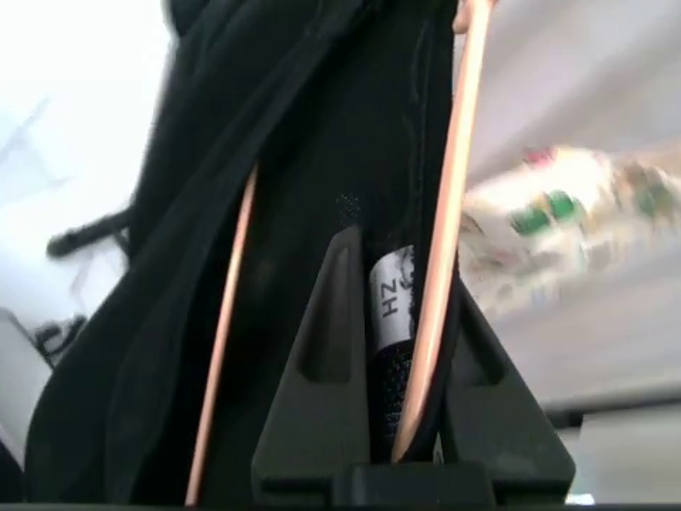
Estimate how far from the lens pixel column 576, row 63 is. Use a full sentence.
Looking through the camera, pixel column 576, row 63 is about 0.929m away.

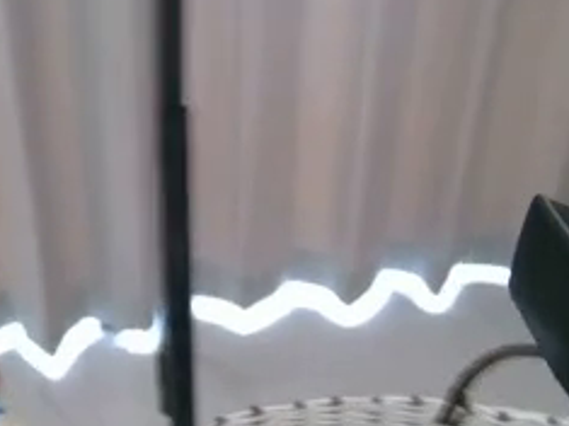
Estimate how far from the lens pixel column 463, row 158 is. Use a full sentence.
Looking through the camera, pixel column 463, row 158 is about 1.505m away.

